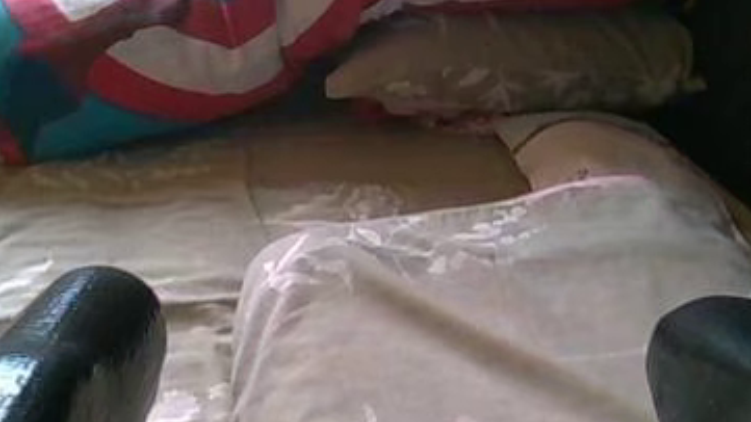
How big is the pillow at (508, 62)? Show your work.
Real size: about 39.3 cm
Edges: (333, 70), (692, 55)
Size in the image = sqrt((692 - 333)^2 + (70 - 55)^2) = 359 px
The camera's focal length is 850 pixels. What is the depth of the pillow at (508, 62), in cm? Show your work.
Distance from the camera = focal length * real size / size in the image = 850 * 39.3 / 359 = 93.1 cm
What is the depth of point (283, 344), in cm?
55.4
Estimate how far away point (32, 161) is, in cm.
89.5
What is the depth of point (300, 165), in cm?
90.6
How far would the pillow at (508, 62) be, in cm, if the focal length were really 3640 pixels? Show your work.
Distance from the camera = focal length * real size / size in the image = 3640 * 39.3 / 359 = 398.5 cm
